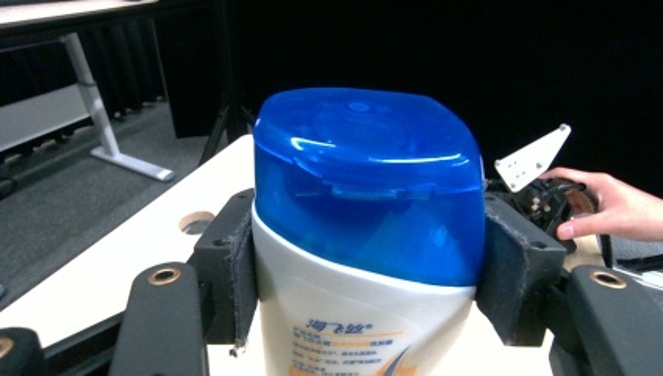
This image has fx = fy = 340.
Q: Tell me how far it is between the blue cap @ 368,179 and the spot at 93,69. (Unit: mm)
A: Best guess: 2224 mm.
Q: Distance of the blue cap @ 368,179 from the lens? (Unit: mm)
A: That's 64 mm.
Q: Depth ordering question: the spot at 343,68 in front of the spot at 230,165 relative to the camera?
A: no
Q: How far is the spot at 93,69 from where the picture was taken? (Unit: mm)
A: I'd estimate 1780 mm.
Q: Is the spot at 241,122 set back farther from the camera than the spot at 399,309?
A: yes
Q: Give the depth of the spot at 204,21 relative to the camera. (Unit: mm)
A: Estimated at 1319 mm.
